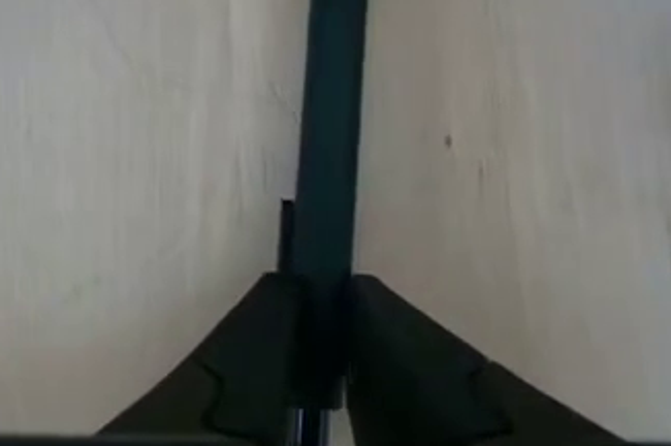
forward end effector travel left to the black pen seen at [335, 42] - 0.01 metres
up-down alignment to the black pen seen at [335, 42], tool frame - 0.04 metres up
